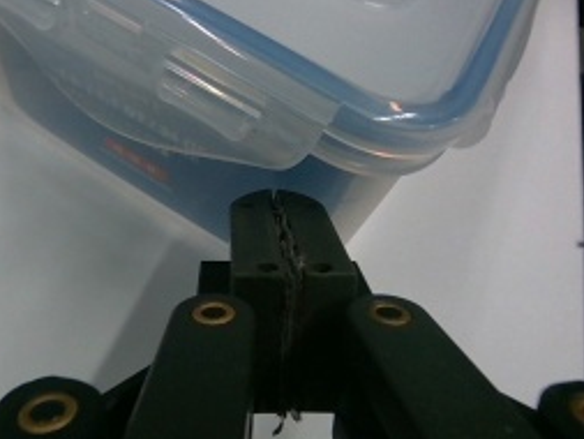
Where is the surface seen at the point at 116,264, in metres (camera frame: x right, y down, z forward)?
(-0.045, 0.012, 0.125)

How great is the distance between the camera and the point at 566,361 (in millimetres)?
146

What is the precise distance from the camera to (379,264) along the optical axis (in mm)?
147

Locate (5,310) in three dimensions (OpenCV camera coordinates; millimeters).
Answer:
(-68, 22, 111)

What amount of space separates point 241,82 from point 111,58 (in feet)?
0.101

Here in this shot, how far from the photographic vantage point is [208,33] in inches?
3.57

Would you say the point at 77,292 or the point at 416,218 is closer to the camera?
the point at 77,292

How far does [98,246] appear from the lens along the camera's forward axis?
0.126 meters

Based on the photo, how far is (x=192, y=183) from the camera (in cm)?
13.0

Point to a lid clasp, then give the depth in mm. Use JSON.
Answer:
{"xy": [199, 88], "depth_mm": 98}

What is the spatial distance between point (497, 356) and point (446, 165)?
0.065 metres

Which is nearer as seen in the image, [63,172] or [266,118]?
[266,118]

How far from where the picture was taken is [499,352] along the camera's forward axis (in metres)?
0.142

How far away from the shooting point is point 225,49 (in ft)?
0.298

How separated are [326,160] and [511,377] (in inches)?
3.25

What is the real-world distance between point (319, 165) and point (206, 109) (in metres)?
0.026

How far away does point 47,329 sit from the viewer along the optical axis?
11.2cm
